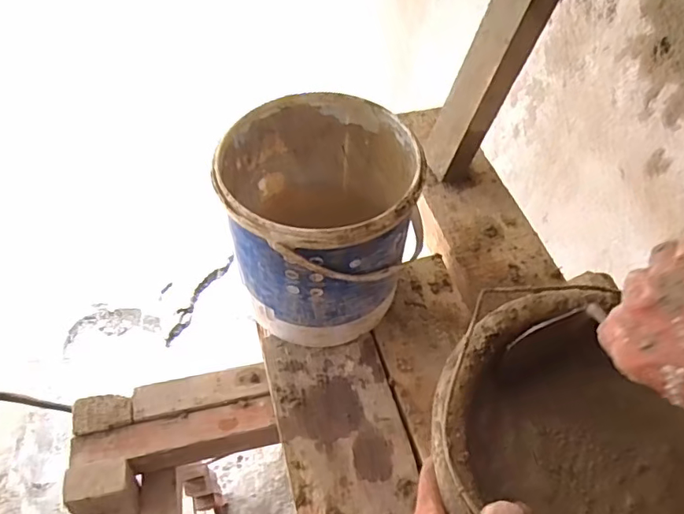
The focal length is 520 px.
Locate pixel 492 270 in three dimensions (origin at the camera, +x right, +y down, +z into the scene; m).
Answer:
(0.178, 0.015, 0.613)

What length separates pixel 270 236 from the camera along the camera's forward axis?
404mm

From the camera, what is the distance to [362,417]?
0.51 metres

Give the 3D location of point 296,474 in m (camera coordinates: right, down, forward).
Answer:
(-0.042, 0.200, 0.480)

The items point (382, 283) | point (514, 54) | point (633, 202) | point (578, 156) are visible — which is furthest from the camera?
point (578, 156)

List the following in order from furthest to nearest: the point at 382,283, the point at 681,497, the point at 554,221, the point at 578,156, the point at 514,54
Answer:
1. the point at 554,221
2. the point at 578,156
3. the point at 514,54
4. the point at 382,283
5. the point at 681,497

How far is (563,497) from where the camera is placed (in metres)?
0.36

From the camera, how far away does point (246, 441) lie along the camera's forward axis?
1.856 feet

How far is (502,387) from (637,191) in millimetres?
627

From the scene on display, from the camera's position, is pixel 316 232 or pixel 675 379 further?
pixel 316 232

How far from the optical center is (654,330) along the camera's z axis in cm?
26.2

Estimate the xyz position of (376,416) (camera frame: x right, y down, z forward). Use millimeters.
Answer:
(34, 157, 511)

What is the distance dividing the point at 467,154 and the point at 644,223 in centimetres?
40.3

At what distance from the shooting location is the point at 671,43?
0.72 metres

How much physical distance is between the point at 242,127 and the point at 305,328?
0.668 feet

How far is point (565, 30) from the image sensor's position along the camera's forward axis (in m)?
0.93

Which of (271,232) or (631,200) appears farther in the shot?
(631,200)

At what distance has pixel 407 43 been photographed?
1.68 metres

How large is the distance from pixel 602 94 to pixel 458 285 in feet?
1.68

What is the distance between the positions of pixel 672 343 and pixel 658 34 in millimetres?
676

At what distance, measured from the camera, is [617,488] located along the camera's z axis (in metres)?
0.37

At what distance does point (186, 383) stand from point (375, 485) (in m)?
0.24

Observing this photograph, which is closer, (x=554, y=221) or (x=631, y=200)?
(x=631, y=200)
